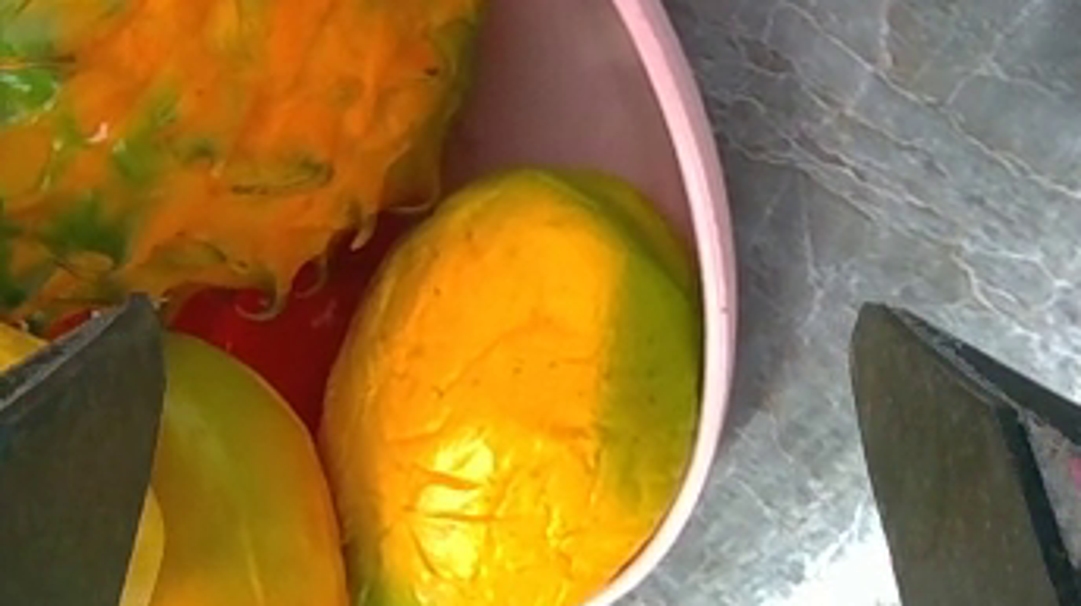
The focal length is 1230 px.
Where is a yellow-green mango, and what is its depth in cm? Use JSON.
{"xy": [513, 416], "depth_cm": 18.3}
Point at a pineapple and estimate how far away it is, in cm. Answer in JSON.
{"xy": [218, 10], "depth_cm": 16.0}
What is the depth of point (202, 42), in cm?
16.0
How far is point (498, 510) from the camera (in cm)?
18.8
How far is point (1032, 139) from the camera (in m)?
0.180
